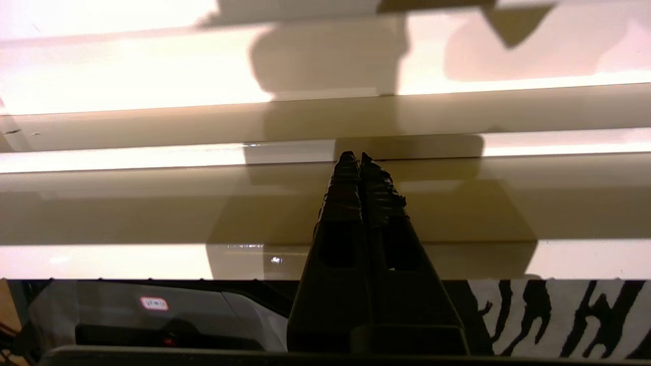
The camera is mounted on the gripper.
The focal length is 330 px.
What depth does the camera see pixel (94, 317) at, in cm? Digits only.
44.3
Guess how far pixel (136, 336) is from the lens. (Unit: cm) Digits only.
45.8
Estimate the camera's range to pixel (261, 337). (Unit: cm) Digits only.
42.9
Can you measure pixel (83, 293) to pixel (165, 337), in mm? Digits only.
118
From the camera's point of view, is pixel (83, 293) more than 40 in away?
no
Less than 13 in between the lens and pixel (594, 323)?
no
